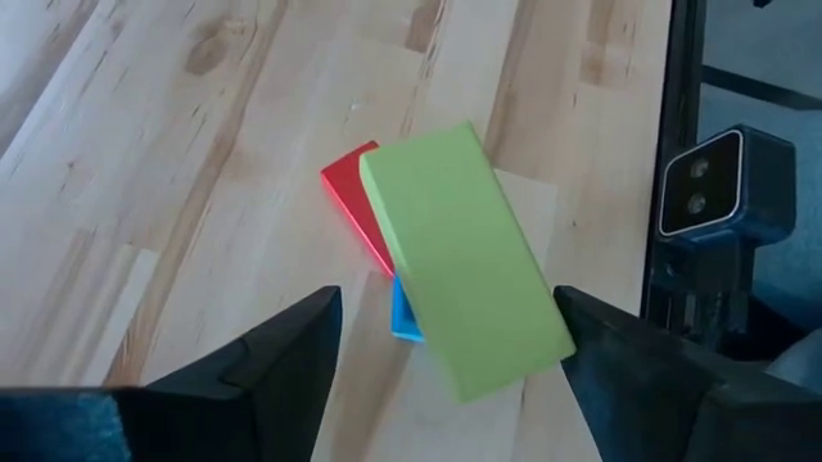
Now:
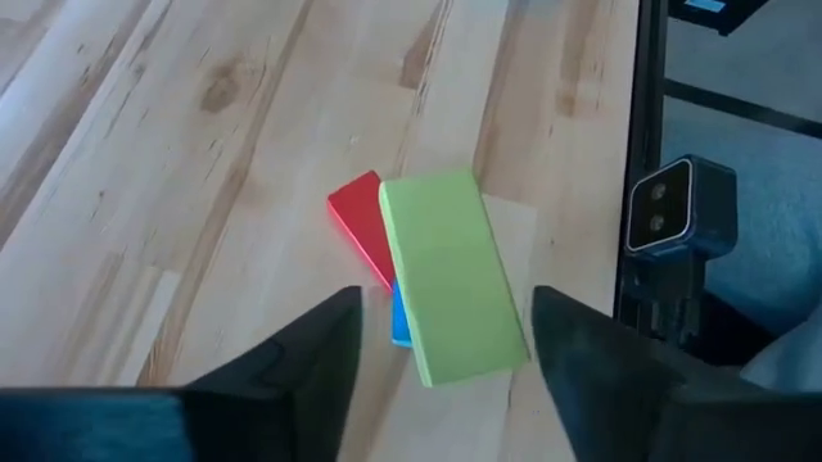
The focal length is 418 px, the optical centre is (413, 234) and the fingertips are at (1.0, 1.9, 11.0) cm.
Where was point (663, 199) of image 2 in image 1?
[704, 177]
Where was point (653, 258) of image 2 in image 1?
[690, 244]
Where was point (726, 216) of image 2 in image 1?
[782, 197]
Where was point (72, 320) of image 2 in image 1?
[38, 302]
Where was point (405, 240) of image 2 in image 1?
[396, 217]
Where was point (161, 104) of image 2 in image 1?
[140, 65]
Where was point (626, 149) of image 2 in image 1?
[658, 121]
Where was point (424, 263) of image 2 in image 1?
[425, 246]
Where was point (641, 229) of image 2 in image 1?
[677, 211]
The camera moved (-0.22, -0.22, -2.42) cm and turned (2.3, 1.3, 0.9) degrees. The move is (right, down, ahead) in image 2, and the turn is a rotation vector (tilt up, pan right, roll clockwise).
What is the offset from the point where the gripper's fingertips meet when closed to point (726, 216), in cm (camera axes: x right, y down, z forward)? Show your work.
In image 1: (782, 197)
Lens distortion: small
With the camera's turn undone = (782, 197) rotated by (-2.3, -1.3, -0.9) degrees = (764, 209)
Shift in x = 764 - 726 = 38 px
Pixels from centre = 764 - 413 = 351 px
Depth = (focal length * move right - pixels from centre * move ahead) / shift = (418 * (-0.22) - 351 * (-2.42)) / 38 = (-91.96 - (-849.42)) / 38 = 757.46 / 38 = 19.9 cm
Right of the camera ~ 15.1 cm
Down from the camera ~ -0.9 cm
From the fingertips = (right, down, depth) - fingertips = (15.1, -0.9, 19.9) - (1.0, 1.9, 11.0) = (14.1, -2.8, 8.9) cm
Between the fingers? no
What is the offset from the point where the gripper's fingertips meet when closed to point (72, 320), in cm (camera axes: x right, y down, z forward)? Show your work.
In image 1: (38, 302)
Lens distortion: small
With the camera's turn undone = (38, 302) rotated by (-2.3, -1.3, -0.9) degrees = (19, 327)
Shift in x = 19 - 72 = -53 px
Pixels from centre = 19 - 413 = -394 px
Depth = (focal length * move right - pixels from centre * move ahead) / shift = (418 * (-0.22) - (-394) * (-2.42)) / (-53) = (-91.96 - 953.48) / (-53) = -1045.44 / (-53) = 19.7 cm
Right of the camera ~ -16.3 cm
Down from the camera ~ 4.1 cm
From the fingertips = (right, down, depth) - fingertips = (-16.3, 4.1, 19.7) - (1.0, 1.9, 11.0) = (-17.3, 2.2, 8.7) cm
Between the fingers? no
